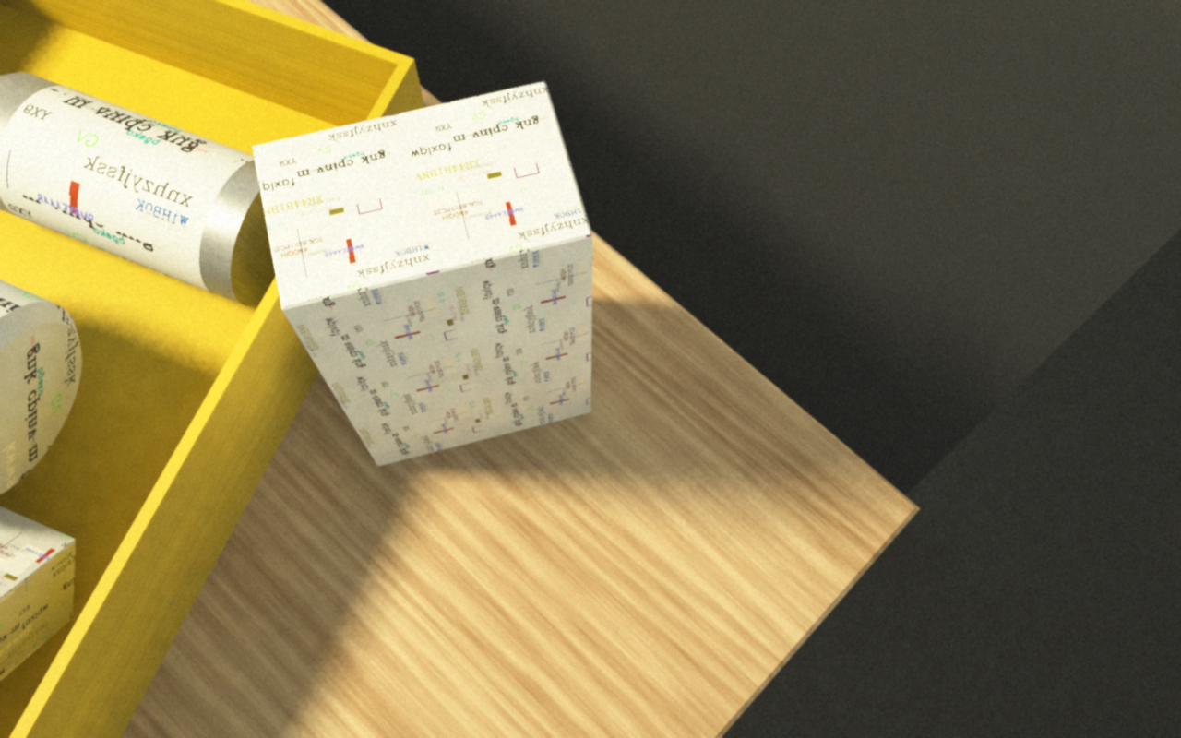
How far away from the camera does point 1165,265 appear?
131.1cm

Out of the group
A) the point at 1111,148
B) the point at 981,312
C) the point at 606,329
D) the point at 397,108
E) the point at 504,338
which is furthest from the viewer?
the point at 981,312

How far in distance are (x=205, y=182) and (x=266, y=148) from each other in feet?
0.403

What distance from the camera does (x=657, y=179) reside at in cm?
102.9

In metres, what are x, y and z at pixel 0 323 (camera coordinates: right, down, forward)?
(-0.214, -0.017, 0.397)

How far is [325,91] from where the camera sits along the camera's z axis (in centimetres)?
51.6

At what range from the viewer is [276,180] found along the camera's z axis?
13.55 inches

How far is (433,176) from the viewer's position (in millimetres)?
345

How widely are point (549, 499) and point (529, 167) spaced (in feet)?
0.579

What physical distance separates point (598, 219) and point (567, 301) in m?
0.838

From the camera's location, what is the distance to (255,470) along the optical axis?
468mm

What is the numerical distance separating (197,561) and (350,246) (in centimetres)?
18.3

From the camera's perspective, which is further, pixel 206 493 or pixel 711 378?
pixel 711 378

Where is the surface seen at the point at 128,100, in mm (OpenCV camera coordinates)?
(-231, -135, 548)

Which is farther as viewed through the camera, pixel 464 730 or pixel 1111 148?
pixel 1111 148

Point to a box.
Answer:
(437, 269)

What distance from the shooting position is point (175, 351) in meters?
0.497

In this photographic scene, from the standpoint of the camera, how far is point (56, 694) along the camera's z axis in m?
0.376
